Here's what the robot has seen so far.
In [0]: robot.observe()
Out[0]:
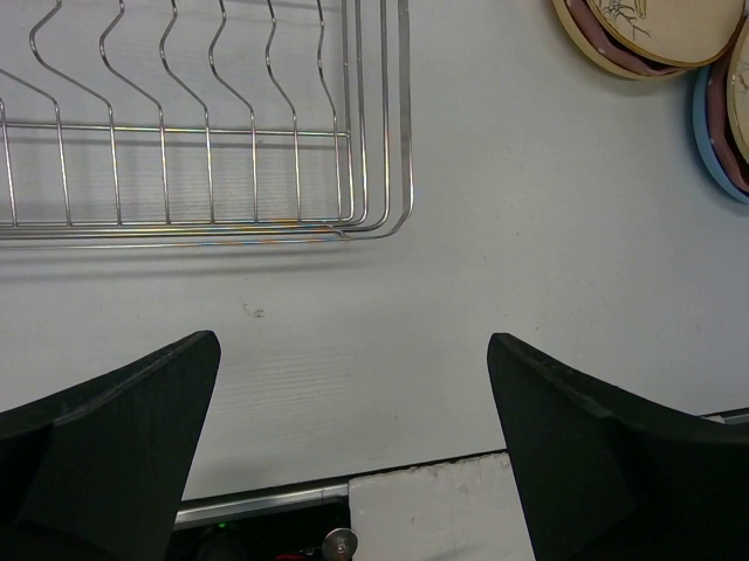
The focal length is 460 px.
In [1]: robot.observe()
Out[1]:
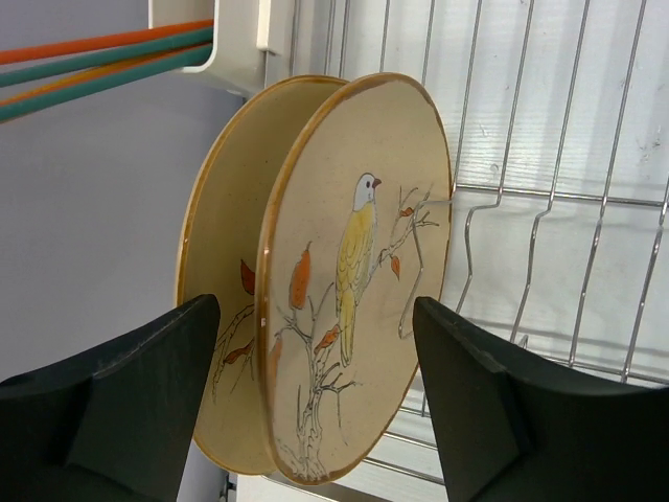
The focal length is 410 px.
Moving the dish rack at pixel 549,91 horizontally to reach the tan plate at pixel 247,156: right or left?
Left.
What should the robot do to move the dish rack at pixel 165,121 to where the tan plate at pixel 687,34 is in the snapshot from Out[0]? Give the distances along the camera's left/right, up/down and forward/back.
423 mm right, then 103 mm up, then 71 mm forward.
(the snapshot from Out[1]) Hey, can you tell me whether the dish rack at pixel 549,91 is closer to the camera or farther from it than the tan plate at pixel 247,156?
Farther.
